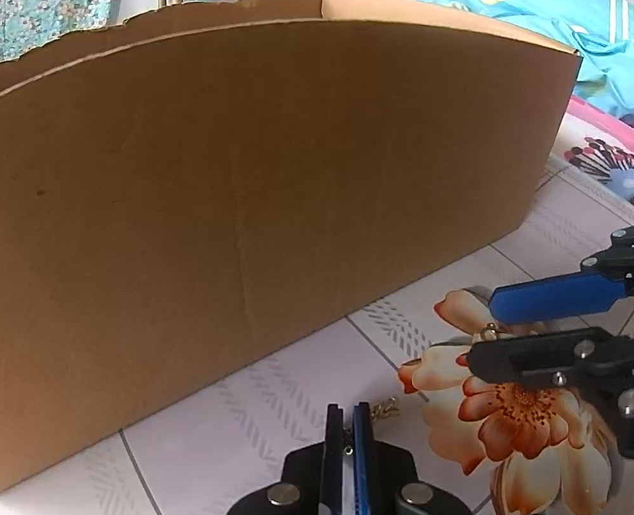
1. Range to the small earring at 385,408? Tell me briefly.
0.128 meters, roughly.
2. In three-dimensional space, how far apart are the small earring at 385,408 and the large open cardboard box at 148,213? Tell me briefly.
About 0.100 meters.
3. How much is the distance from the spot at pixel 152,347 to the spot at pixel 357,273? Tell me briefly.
roughly 0.076 meters
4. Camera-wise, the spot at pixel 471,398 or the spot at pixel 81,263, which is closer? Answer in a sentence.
The spot at pixel 81,263 is closest.
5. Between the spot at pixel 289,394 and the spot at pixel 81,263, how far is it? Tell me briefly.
Approximately 0.085 meters.
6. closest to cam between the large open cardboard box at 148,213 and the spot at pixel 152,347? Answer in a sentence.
The large open cardboard box at 148,213 is closest.
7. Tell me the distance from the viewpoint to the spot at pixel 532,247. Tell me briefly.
Around 0.204 meters.
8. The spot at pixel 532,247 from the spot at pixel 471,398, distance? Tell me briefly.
~0.116 meters
